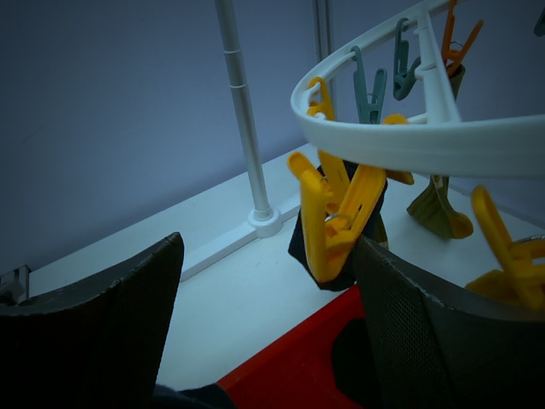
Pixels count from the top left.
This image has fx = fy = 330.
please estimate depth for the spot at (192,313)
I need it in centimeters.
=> 46.5 cm
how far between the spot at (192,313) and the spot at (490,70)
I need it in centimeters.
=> 55.0 cm
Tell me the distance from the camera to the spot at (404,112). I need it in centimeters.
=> 63.8 cm
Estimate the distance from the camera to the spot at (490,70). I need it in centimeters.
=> 47.7 cm
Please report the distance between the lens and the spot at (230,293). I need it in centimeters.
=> 48.2 cm
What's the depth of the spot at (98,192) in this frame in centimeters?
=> 62.8 cm
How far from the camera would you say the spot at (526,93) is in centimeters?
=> 45.1 cm
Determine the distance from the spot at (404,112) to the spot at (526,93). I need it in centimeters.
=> 21.1 cm
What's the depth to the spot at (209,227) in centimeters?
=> 60.8 cm
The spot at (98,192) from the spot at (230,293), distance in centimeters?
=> 34.1 cm
